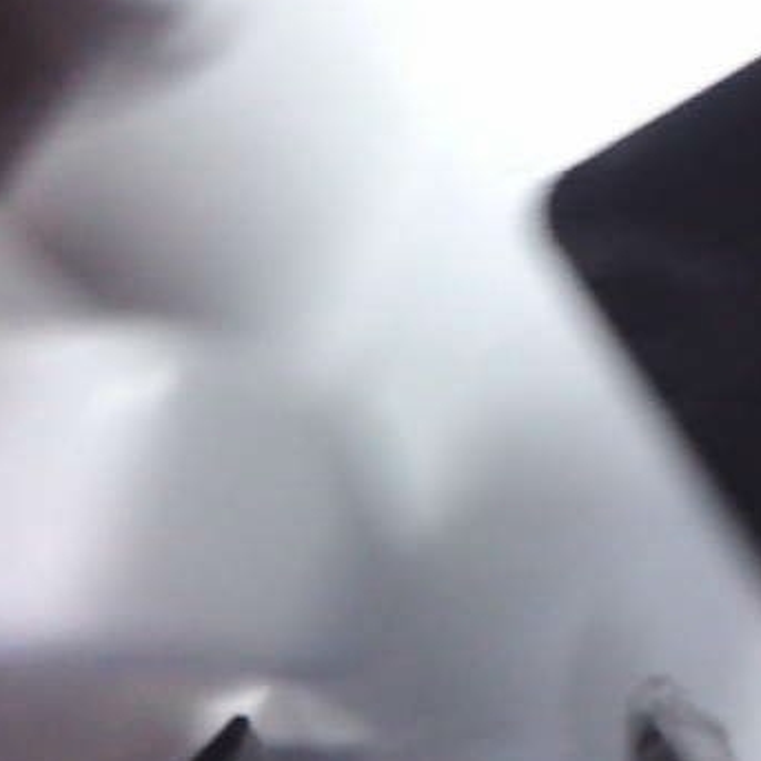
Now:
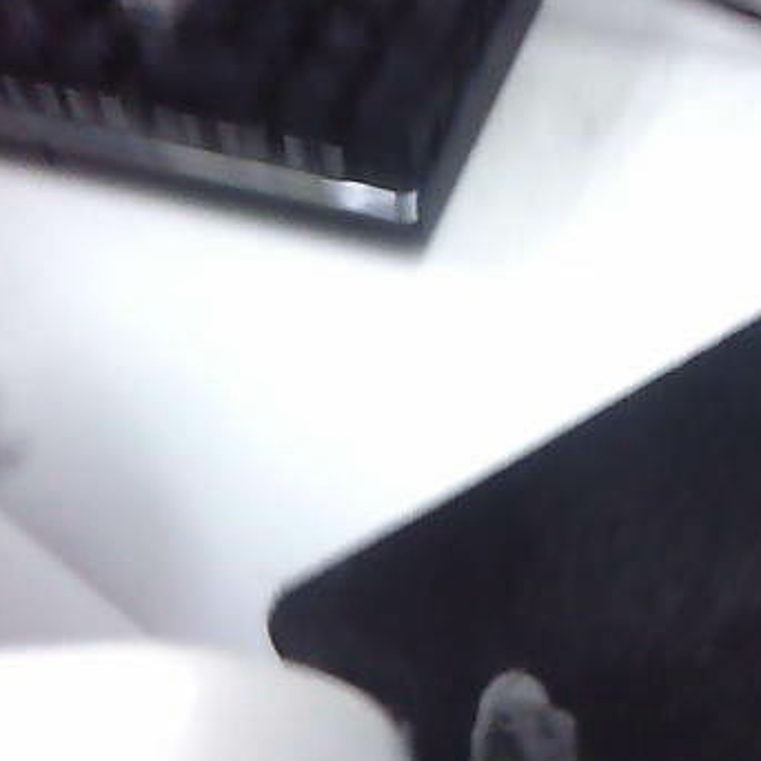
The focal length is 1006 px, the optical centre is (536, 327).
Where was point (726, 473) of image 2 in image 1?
out of view
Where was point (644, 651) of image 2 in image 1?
out of view
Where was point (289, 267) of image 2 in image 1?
out of view
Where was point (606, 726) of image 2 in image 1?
out of view
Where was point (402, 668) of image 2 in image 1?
[717, 270]
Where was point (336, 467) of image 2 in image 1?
[604, 33]
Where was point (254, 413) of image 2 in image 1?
out of view
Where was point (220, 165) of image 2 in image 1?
out of view
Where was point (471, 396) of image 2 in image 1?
out of view
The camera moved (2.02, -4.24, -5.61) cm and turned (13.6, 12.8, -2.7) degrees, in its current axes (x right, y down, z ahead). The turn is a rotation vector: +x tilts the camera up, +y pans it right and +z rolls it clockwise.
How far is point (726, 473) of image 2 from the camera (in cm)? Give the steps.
Same point in image 1: out of view, so can't triangulate
Depth ≈ 24.2 cm
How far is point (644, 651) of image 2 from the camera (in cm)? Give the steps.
Same point in image 1: out of view, so can't triangulate
Depth ≈ 21.4 cm
